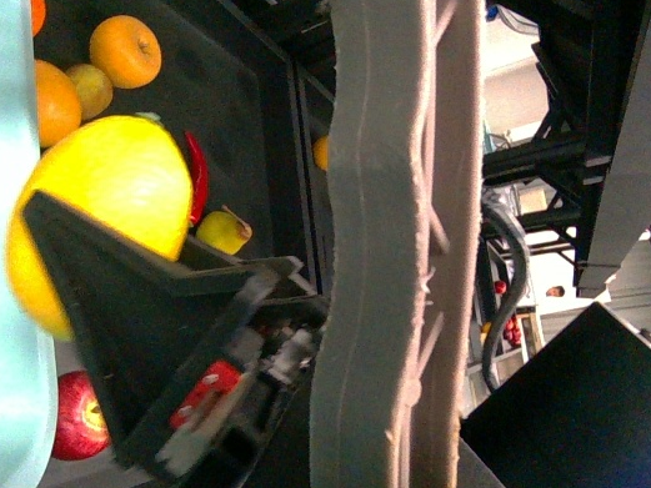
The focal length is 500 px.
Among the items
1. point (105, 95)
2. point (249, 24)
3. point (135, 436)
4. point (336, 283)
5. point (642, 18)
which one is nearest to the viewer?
point (336, 283)

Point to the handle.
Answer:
[394, 277]

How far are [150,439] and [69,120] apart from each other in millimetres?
446

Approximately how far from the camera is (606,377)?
0.150 meters

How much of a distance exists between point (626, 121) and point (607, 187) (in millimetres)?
267

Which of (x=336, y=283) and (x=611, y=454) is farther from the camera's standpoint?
(x=611, y=454)

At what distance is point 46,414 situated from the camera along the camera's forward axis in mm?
230

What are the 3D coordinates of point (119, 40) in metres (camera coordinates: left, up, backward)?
(0.240, 0.237, -0.579)

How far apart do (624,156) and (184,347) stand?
24.71 inches

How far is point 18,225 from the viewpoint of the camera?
14.7 centimetres

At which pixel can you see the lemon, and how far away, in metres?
[108, 214], 0.145 metres

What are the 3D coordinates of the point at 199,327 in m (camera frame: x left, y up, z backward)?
(0.034, -0.022, -0.131)

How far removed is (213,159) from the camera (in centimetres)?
79.3

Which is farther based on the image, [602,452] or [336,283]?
[602,452]

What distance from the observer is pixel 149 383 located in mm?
132

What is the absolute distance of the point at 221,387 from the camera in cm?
13.4

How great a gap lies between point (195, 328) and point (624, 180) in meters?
0.730

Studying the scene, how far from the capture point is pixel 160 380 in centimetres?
13.2

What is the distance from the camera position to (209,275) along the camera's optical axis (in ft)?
0.429
